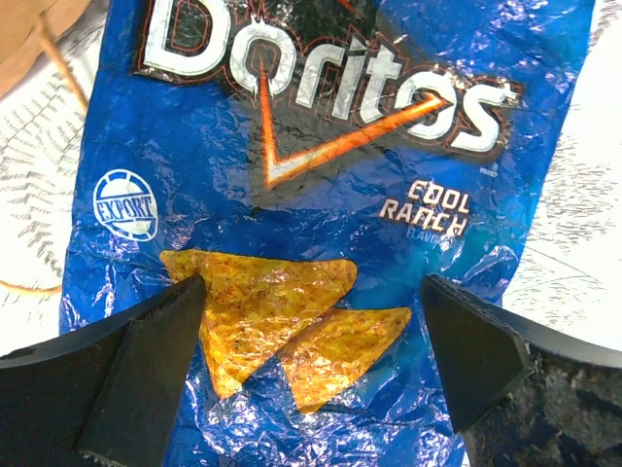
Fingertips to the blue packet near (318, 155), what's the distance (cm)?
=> 4.9
